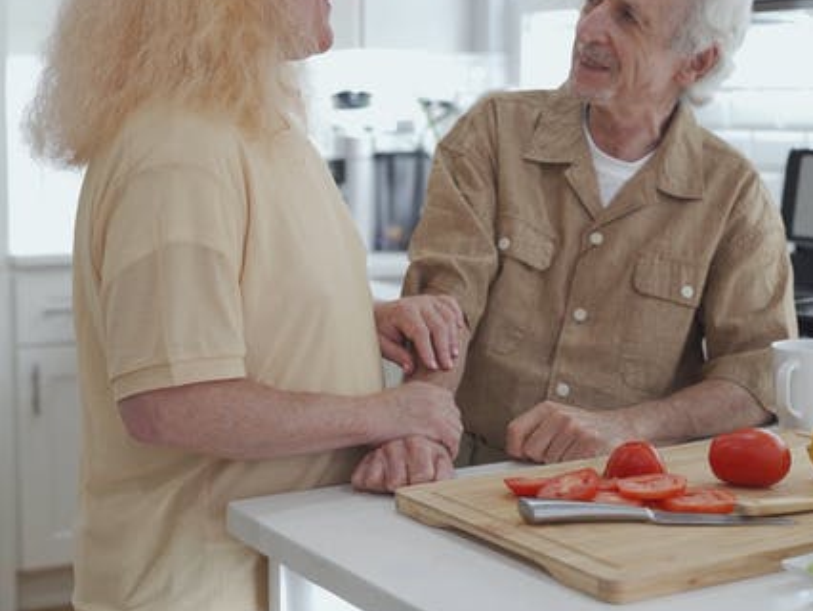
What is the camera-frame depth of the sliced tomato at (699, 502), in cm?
136.1
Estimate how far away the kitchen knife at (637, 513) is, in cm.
133.9
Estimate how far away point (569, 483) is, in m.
1.40
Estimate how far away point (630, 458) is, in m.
1.48
